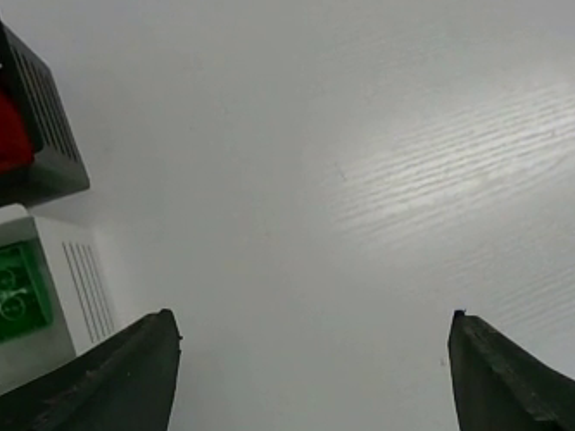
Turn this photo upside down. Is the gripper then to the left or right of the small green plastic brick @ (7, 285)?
Left

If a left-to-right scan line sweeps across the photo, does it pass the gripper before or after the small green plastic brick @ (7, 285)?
After

